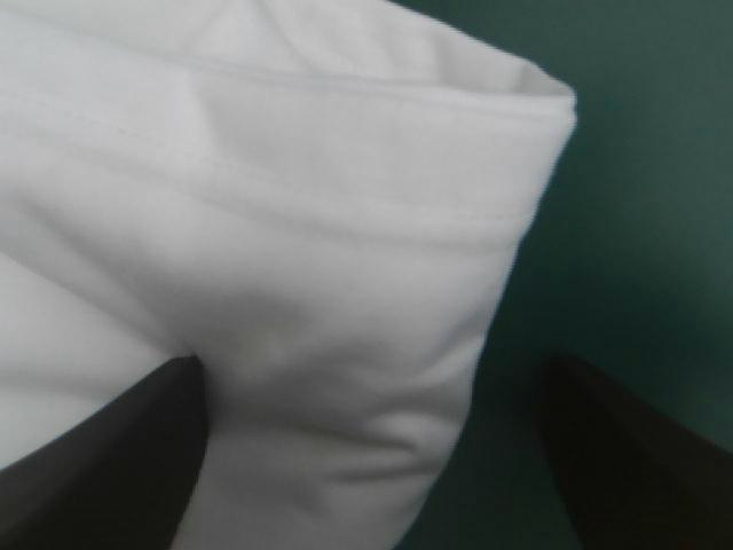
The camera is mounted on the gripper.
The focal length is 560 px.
I need to move sideways to line up with the white cloth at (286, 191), and the move is 16 millimeters left.
